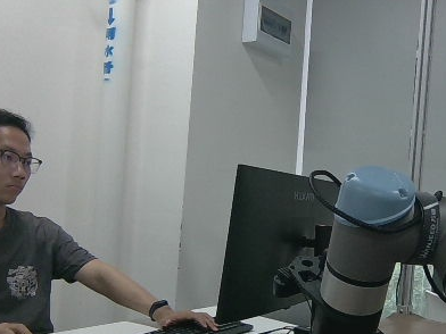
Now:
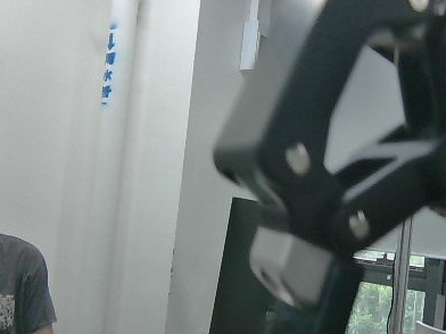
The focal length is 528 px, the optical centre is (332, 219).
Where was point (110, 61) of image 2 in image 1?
[111, 37]
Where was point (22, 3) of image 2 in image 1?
out of view
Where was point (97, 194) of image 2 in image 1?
[103, 171]
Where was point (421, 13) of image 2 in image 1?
moved
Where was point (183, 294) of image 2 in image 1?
[192, 269]
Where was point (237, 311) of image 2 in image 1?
[245, 278]
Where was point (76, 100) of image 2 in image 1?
[79, 77]
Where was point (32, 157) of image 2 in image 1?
[37, 135]
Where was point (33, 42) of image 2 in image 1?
[33, 19]
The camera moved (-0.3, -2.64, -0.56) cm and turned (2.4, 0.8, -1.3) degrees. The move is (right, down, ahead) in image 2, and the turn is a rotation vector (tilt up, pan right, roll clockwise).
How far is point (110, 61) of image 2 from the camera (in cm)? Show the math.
Same point in image 1: (111, 37)
Lens distortion: small
Corrected for the turn = (111, 37) rotated by (-2.4, -0.8, 1.3) degrees = (109, 55)
Disparity in y = 55 − 61 = -6 px, too small to triangulate
Estimated depth ≈ 240.1 cm
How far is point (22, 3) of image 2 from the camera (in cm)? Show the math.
Same point in image 1: out of view, so can't triangulate
Estimated depth ≈ 220.9 cm
